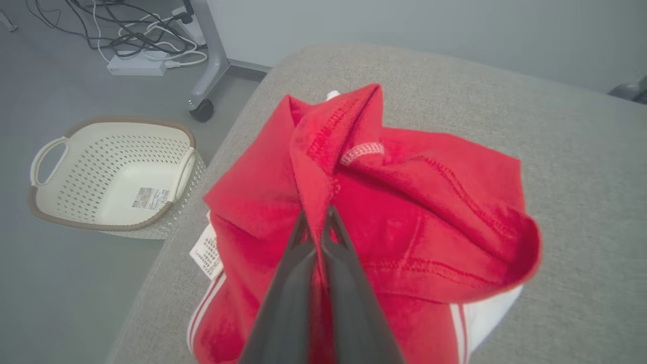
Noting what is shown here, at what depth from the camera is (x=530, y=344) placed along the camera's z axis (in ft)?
0.444

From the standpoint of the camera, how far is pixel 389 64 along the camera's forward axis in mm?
266

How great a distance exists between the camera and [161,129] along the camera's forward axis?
0.520 m

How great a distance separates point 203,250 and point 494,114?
263 mm

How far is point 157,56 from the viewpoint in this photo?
2.682 feet

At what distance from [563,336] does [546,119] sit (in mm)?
181

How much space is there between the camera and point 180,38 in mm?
882

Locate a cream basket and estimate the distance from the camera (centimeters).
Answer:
[127,121], 51.8 centimeters

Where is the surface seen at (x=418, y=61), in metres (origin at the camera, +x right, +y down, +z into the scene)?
(0.102, -0.146, 0.270)

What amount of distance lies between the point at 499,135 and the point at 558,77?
0.450m

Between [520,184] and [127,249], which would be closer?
[520,184]

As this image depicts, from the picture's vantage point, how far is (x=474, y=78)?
25.1 centimetres

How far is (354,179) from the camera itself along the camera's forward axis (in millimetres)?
137

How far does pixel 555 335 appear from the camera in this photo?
0.137m

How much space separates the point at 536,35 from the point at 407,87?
1.278ft

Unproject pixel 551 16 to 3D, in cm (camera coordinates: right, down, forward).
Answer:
(38.1, -30.0, 39.2)

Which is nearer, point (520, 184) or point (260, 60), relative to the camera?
point (520, 184)

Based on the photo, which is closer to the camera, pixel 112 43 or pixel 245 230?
pixel 245 230
